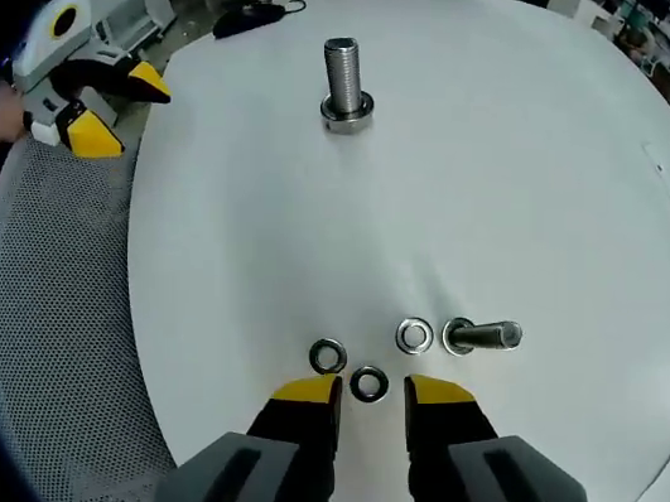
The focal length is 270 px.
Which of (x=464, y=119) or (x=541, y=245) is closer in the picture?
(x=541, y=245)

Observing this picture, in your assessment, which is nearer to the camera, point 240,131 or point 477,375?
point 477,375

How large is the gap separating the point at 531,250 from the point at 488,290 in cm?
4.3

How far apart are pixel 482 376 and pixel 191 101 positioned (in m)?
0.345

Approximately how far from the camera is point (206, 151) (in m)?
0.189

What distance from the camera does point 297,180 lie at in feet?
0.545

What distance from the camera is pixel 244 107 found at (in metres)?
0.201

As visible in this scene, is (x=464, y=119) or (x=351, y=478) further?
(x=464, y=119)

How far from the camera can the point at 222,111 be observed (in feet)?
0.672

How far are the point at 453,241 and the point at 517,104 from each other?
163mm

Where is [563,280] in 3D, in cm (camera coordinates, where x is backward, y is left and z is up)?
(-12.2, -14.4, -1.8)

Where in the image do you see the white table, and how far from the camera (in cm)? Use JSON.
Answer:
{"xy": [546, 188], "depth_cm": 14.3}

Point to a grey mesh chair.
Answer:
(54, 338)

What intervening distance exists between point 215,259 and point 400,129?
5.97 inches

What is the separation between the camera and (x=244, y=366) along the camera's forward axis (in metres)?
0.134

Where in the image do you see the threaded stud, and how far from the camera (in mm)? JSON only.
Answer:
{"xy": [345, 82], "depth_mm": 137}

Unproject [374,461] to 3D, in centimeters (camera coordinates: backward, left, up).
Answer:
(-10.8, -1.8, -11.2)

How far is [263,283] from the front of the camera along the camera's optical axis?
0.147 m

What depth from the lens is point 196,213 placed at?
0.559 feet

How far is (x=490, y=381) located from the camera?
0.372 feet
